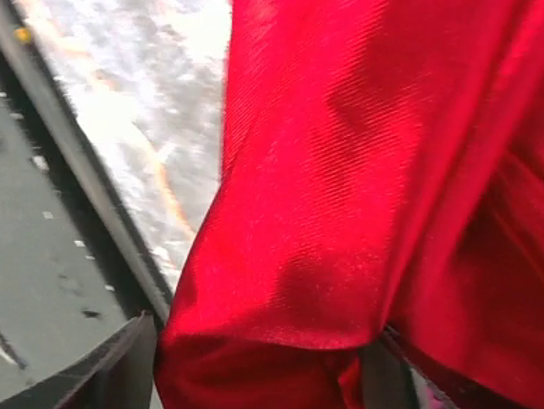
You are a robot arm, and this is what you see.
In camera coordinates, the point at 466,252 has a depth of 12.7 centimeters.
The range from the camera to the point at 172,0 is 15.0 centimeters.
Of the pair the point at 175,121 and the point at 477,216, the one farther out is the point at 175,121.
